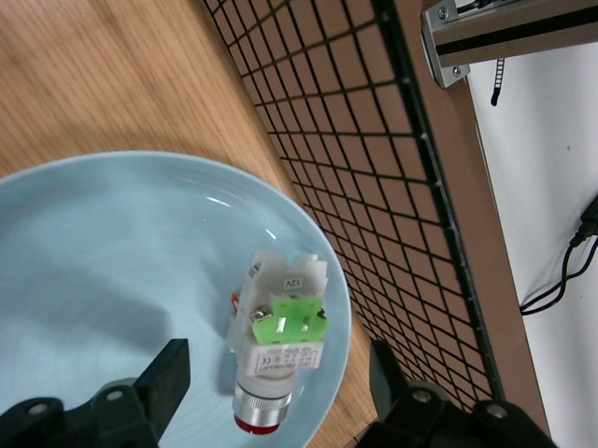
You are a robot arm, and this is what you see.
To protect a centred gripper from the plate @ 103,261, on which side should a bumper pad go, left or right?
left
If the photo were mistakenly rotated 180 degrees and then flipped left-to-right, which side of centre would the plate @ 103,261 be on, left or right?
left
